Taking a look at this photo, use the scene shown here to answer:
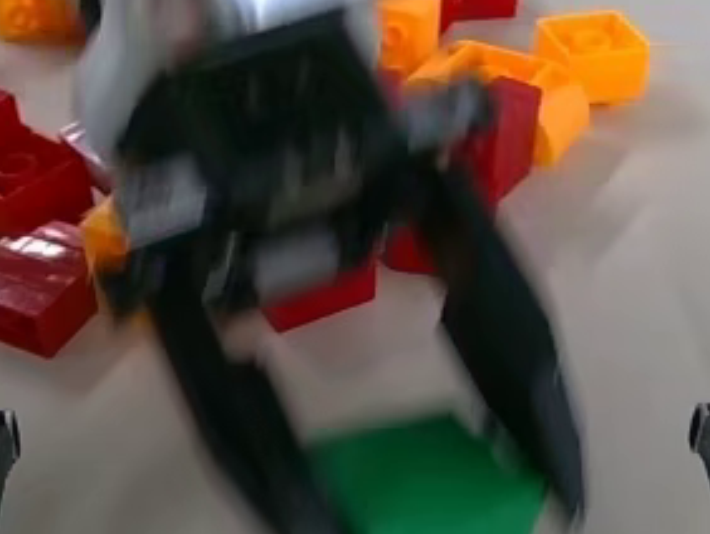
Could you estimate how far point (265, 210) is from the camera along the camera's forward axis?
0.609ft

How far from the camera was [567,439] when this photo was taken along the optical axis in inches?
7.26

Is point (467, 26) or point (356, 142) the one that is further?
point (467, 26)

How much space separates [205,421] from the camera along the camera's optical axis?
17.4cm

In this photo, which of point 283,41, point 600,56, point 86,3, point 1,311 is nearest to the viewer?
point 283,41

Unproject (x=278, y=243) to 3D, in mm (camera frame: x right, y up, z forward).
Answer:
(-16, 5, 200)

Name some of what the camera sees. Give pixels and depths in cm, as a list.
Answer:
- green block (434, 530): 17.1 cm

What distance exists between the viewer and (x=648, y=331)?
263mm

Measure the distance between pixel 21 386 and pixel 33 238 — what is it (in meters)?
0.045

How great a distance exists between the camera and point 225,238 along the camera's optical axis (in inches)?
7.48

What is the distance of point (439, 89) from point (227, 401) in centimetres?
7.1

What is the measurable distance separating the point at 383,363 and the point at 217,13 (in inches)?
4.72

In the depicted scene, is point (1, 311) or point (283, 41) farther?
point (1, 311)

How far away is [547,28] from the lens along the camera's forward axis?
0.357 m

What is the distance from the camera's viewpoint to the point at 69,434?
0.233m

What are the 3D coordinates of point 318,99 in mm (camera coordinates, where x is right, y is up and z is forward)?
(-6, 27, 169)

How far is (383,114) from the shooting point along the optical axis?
17.6cm

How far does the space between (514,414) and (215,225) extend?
0.217 ft
